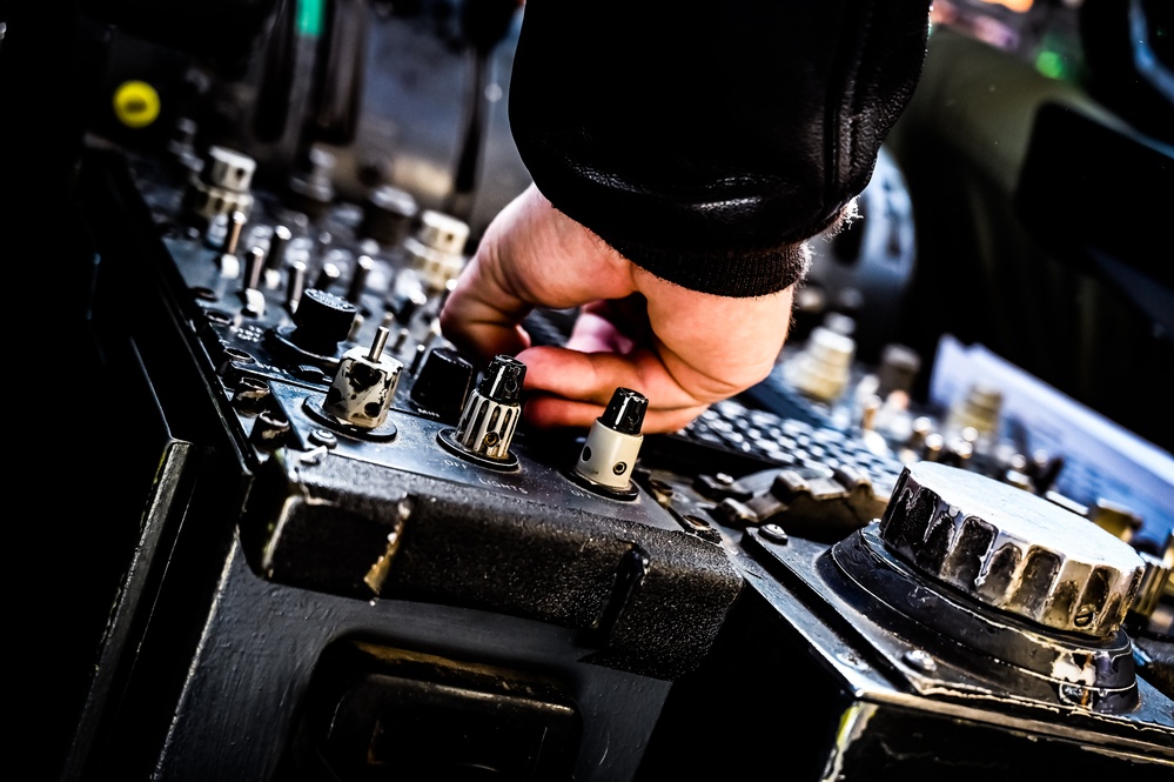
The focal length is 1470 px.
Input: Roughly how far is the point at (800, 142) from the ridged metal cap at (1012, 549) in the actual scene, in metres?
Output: ~0.111 m
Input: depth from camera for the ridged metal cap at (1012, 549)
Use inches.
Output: ~14.1 in
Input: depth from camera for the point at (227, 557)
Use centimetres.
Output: ~33.7 cm
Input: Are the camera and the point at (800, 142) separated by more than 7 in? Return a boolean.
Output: True
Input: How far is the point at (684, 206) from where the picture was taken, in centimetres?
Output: ~36.2 cm
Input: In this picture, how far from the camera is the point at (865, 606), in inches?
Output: ~14.6 in
